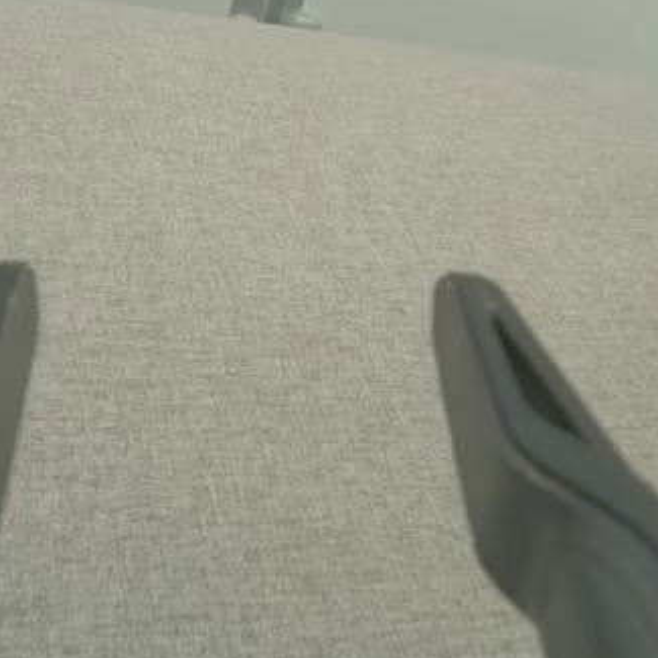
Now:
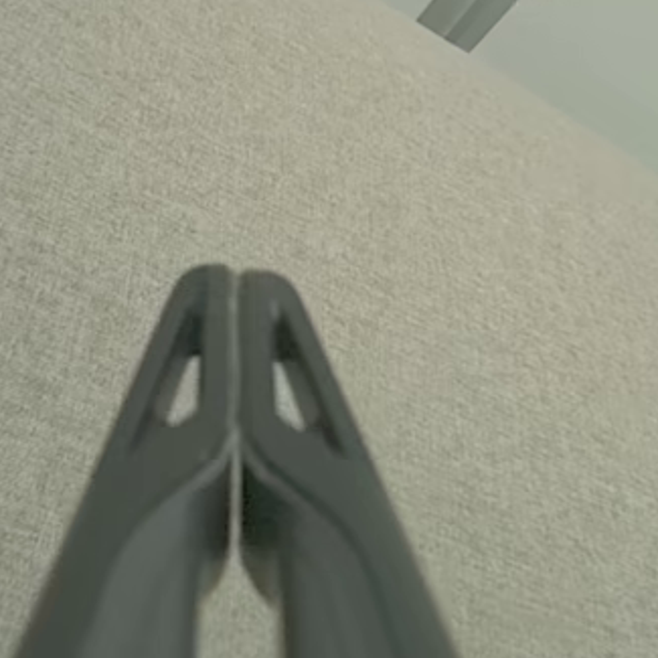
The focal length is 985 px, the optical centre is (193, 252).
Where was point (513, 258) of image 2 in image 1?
[309, 232]
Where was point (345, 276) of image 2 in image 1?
[104, 340]
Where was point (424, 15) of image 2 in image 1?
out of view
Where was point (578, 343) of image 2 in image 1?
[402, 296]
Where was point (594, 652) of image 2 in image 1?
[489, 652]
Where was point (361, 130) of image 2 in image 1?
[106, 165]
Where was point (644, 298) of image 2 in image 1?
[477, 210]
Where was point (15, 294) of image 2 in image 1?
out of view
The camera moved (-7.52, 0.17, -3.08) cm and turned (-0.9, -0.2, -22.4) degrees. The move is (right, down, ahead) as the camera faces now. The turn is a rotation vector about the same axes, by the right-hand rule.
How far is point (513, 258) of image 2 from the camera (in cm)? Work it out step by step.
In image 1: (309, 232)
Lens distortion: small
Corrected for the turn = (309, 232) rotated by (0.9, 0.2, 22.4) degrees = (314, 263)
Disparity in x = 314 − 513 = -199 px
Pixels from centre = 314 − 193 = 121 px
Depth = (focal length × move right − pixels from centre × move ahead) ÷ disparity = (985 × (-7.52) − 121 × (-3.08)) ÷ (-199) = (-7407.2 − (-372.68)) ÷ (-199) = -7034.52 ÷ (-199) = 35.3 cm
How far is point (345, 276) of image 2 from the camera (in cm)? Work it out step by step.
In image 1: (104, 340)
Lens distortion: small
Corrected for the turn = (104, 340) rotated by (0.9, 0.2, 22.4) degrees = (84, 285)
Disparity in x = 84 − 345 = -261 px
Pixels from centre = 84 − 193 = -109 px
Depth = (focal length × move right − pixels from centre × move ahead) ÷ disparity = (985 × (-7.52) − (-109) × (-3.08)) ÷ (-261) = (-7407.2 − 335.72) ÷ (-261) = -7742.92 ÷ (-261) = 29.7 cm
